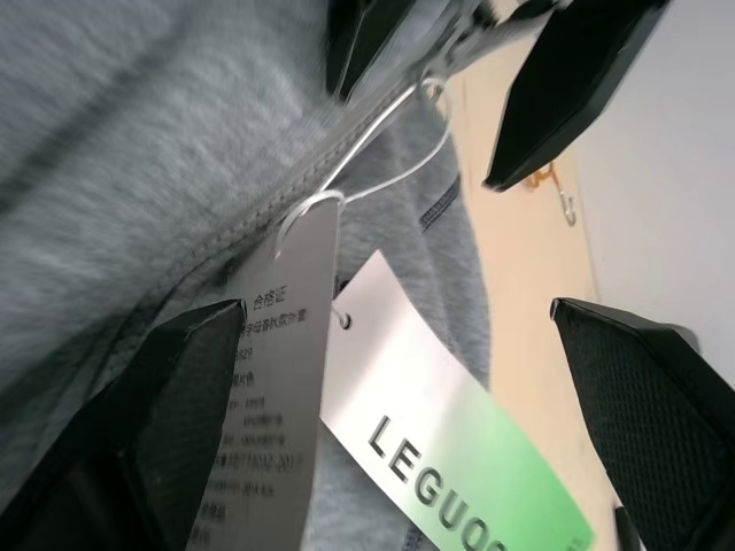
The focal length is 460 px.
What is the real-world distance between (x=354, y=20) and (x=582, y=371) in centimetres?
9.7

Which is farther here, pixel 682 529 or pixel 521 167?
pixel 521 167

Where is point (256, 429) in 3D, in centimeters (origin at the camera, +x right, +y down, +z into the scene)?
(-2.1, 3.0, 8.8)

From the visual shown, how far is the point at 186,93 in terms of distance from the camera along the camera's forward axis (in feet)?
0.303

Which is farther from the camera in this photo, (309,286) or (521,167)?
(521,167)

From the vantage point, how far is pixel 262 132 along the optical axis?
0.345 ft

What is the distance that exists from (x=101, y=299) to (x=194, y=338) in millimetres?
26

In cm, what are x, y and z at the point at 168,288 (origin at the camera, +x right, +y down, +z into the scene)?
(-4.4, 0.3, 10.1)

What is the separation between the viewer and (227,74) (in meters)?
0.099

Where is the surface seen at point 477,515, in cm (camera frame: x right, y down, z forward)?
(3.5, 7.3, 13.7)

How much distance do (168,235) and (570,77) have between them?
11.0 cm

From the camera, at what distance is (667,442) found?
0.211ft

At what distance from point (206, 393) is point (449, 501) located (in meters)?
0.091

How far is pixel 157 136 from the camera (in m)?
0.088

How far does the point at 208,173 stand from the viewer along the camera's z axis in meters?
0.097

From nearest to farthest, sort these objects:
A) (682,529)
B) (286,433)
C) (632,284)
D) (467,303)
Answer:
1. (682,529)
2. (286,433)
3. (467,303)
4. (632,284)

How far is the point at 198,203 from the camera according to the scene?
97 mm

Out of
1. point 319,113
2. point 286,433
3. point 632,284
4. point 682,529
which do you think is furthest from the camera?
point 632,284

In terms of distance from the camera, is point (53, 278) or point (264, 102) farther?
point (264, 102)

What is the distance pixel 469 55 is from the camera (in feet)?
0.484

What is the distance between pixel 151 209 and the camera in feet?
0.289

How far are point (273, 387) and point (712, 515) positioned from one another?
0.237 feet
